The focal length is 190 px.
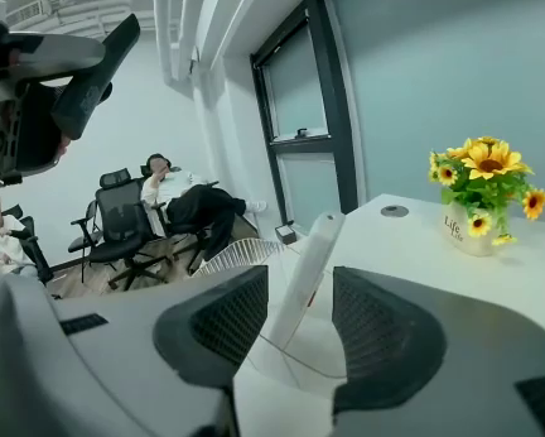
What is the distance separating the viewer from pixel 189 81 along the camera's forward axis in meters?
2.060

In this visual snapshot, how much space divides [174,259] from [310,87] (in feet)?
6.976

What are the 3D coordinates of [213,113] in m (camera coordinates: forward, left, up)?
(2.013, 0.735, 1.214)

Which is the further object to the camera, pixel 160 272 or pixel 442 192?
pixel 160 272

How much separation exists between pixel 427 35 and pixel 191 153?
104.30 inches

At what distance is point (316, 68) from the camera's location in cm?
88.0

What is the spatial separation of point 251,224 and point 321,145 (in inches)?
55.91

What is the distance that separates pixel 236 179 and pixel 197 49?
1.522 m

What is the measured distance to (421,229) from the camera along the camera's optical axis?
31.5 centimetres

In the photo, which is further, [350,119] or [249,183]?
[249,183]

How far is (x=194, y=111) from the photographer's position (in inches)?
87.87

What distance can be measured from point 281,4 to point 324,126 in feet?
2.647

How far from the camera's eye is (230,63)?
1.306m

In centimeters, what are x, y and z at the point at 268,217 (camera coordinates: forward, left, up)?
(195.5, 4.6, 0.5)

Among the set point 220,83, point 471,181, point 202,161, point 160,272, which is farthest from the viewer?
point 202,161

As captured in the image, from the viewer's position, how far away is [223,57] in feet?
4.150

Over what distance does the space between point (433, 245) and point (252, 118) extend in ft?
5.478

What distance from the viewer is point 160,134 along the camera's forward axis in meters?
2.165

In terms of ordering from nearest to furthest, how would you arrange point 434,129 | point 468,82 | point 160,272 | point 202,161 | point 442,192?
1. point 442,192
2. point 468,82
3. point 434,129
4. point 160,272
5. point 202,161

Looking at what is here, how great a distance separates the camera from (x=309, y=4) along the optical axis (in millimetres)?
589

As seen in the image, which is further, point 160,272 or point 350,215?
point 160,272

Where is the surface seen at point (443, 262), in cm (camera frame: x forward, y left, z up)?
(22.9, -25.6, -8.1)

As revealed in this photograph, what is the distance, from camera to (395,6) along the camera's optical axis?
35.5 centimetres
